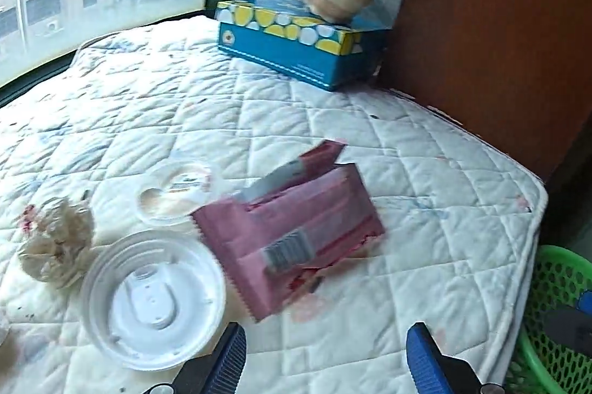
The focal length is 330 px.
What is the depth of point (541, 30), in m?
0.276
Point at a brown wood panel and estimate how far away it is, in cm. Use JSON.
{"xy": [514, 13], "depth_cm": 28.5}
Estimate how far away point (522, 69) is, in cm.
32.4
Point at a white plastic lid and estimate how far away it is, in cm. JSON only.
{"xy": [154, 305], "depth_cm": 19.2}
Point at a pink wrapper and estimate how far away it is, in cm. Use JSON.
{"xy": [292, 229], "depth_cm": 20.4}
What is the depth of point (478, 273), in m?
0.258
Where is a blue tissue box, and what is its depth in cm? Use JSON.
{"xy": [303, 35], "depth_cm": 35.8}
